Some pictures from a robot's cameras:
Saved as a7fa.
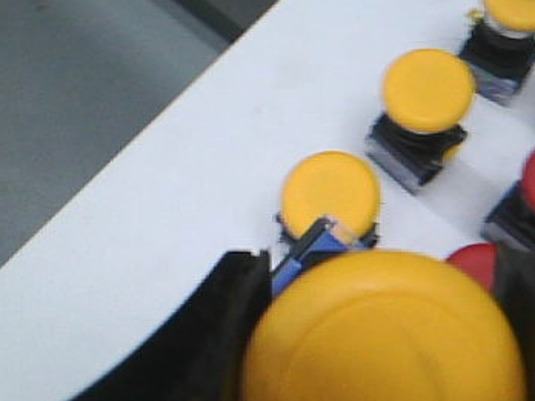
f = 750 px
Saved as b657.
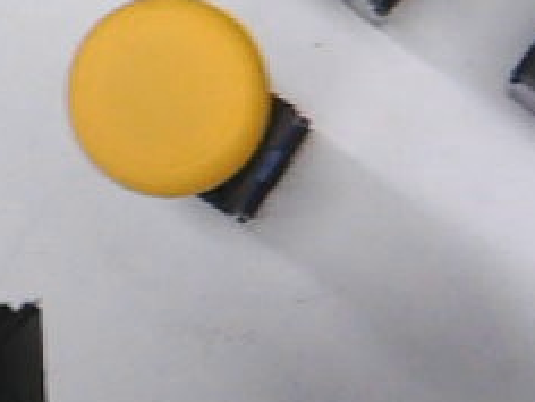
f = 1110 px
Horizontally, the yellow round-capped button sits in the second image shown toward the left.
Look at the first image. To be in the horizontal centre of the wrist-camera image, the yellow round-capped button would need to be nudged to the left.
